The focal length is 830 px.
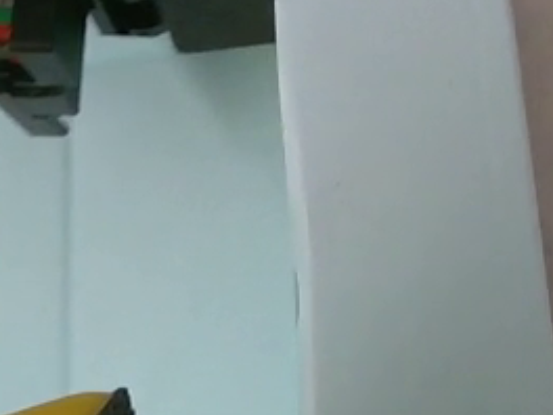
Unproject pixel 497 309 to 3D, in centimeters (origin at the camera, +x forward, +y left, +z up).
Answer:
(11.7, -3.1, -1.4)

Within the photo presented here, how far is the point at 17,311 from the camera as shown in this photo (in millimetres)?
299

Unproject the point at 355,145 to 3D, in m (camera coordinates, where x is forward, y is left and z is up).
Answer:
(0.126, -0.012, 0.010)

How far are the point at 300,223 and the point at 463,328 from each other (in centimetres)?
2.9

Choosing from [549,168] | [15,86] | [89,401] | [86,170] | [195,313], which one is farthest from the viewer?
[86,170]

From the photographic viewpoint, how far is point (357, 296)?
4.81 inches

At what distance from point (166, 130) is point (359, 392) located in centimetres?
18.1

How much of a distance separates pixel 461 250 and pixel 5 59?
0.349ft

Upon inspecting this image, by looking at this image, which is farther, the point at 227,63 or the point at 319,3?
the point at 227,63

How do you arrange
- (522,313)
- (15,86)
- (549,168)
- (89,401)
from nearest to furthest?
(89,401) → (522,313) → (15,86) → (549,168)

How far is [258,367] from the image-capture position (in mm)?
261

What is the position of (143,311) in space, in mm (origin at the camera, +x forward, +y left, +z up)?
(281, 43, -34)

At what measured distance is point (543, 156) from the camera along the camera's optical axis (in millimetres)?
233

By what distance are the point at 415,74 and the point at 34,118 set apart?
0.370 feet

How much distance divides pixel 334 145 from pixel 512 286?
0.111ft

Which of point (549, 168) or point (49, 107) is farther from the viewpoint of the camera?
point (549, 168)

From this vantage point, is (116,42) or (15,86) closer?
(15,86)

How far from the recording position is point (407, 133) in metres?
0.124

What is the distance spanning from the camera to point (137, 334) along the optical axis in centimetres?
28.0

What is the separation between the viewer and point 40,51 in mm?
167

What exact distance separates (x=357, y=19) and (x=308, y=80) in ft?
0.041

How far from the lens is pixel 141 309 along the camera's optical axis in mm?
281

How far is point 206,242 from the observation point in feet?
0.901
